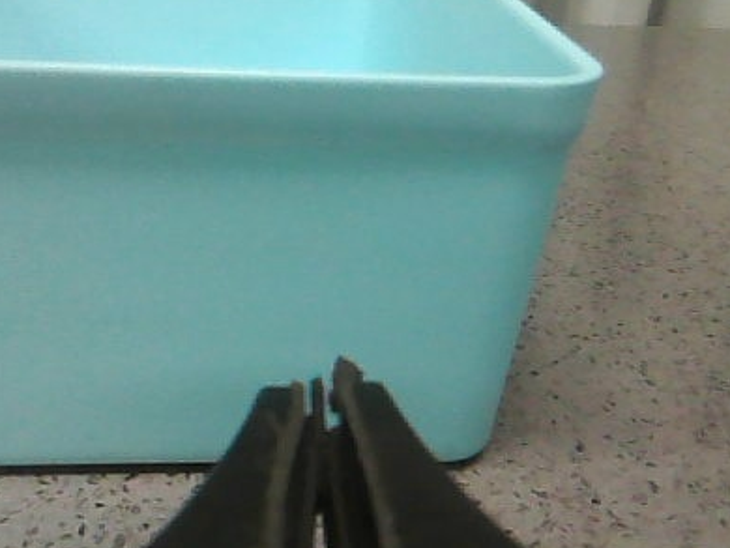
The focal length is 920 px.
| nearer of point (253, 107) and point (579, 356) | Point (253, 107). |
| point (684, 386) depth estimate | 11 inches. |
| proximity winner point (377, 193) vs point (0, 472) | Point (377, 193). |
